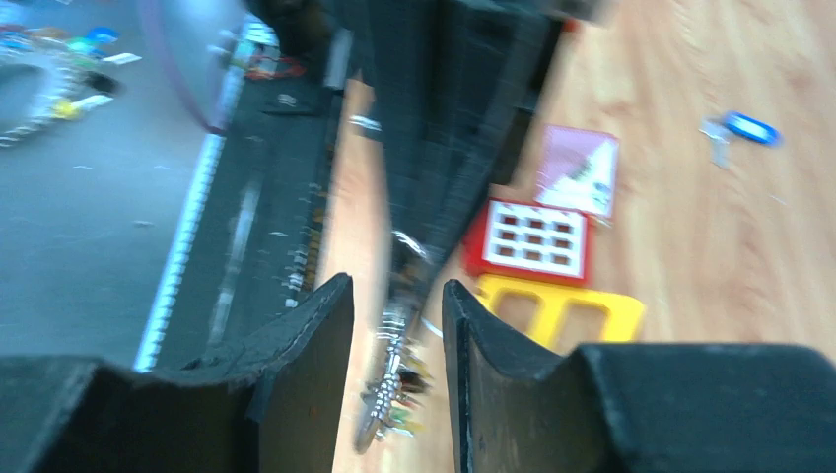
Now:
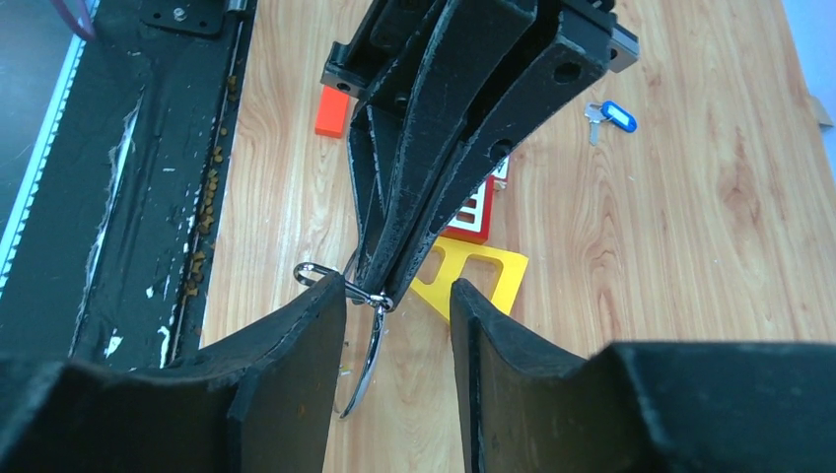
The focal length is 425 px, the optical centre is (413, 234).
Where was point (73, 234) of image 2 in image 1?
[203, 294]
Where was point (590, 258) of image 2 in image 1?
[725, 298]
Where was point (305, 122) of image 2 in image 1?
hidden
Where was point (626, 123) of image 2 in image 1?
[762, 135]
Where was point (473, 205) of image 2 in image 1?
[566, 246]
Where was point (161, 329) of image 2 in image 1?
hidden
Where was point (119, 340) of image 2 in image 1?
hidden
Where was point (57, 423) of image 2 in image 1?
on the gripper
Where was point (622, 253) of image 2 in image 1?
[773, 291]
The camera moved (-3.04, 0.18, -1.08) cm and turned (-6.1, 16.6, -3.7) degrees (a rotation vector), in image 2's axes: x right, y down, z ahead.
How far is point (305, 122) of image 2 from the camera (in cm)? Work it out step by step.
In image 1: hidden, so can't triangulate
Estimated depth ≈ 39.8 cm
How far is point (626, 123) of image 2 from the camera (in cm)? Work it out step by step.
In image 1: (762, 135)
Lens distortion: small
Without the rotation = (762, 135) rotated by (6.1, -16.6, 3.7) degrees = (603, 123)
Disparity in x = 603 - 626 = -23 px
Pixels from centre = 603 - 413 = 190 px
Depth = (focal length · move right - pixels from centre · move ahead) / disparity = (425 · (-3.04) - 190 · (-1.08)) / (-23) = (-1292 - (-205.2)) / (-23) = -1086.8 / (-23) = 47.3 cm
